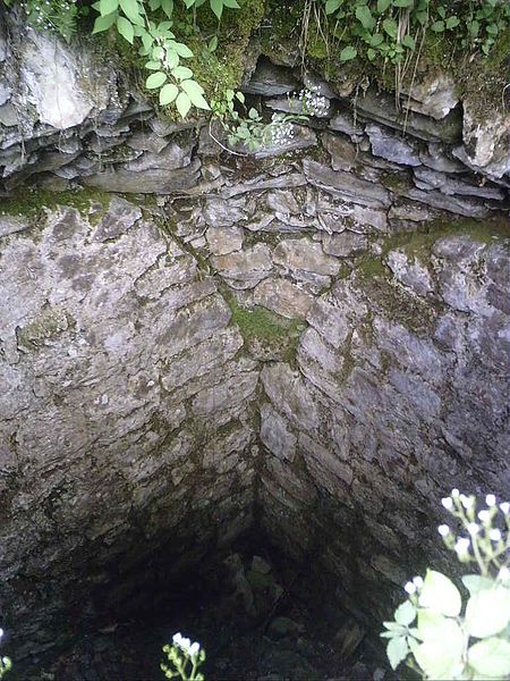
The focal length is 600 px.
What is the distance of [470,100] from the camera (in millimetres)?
1547

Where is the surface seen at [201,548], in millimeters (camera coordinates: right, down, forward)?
(-288, 1112, 3205)

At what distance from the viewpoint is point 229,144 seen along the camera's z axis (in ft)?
6.39

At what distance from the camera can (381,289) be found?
2.15m

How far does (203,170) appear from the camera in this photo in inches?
80.6

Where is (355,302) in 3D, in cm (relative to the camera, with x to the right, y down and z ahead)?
(38, -14, 225)

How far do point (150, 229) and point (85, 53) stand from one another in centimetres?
70

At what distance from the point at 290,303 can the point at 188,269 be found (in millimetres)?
455

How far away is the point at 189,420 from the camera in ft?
8.87

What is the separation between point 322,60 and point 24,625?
2529 millimetres

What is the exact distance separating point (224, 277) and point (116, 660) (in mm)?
1991

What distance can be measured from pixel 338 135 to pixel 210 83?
1.59ft

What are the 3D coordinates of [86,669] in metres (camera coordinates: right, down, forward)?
(-0.82, 1.59, 2.91)

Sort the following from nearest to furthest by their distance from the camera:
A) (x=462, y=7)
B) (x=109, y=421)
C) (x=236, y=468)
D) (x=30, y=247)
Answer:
1. (x=462, y=7)
2. (x=30, y=247)
3. (x=109, y=421)
4. (x=236, y=468)

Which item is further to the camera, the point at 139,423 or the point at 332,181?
the point at 139,423

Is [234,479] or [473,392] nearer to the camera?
[473,392]

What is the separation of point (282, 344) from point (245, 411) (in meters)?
0.45

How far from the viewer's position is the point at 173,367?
2484 mm

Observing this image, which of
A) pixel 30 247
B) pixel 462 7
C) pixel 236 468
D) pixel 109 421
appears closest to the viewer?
pixel 462 7

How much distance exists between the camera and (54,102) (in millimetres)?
1551

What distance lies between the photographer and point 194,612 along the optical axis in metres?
3.24

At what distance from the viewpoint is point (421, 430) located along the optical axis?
2273mm

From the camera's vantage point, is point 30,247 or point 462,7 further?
point 30,247
